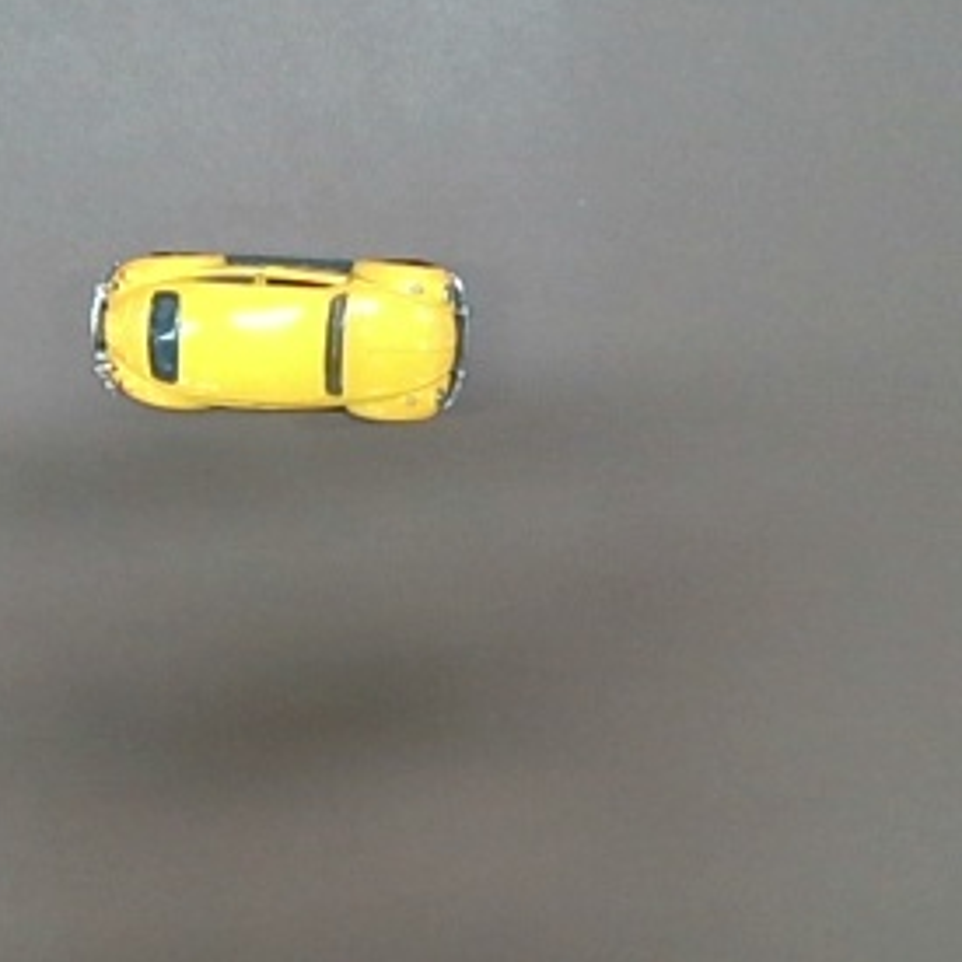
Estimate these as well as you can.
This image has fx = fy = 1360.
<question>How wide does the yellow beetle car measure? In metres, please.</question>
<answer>I'd estimate 0.044 metres.</answer>
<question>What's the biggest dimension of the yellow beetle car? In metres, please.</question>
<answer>Somewhere around 0.108 metres.</answer>
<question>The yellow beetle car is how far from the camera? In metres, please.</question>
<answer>I'd say 0.381 metres.</answer>
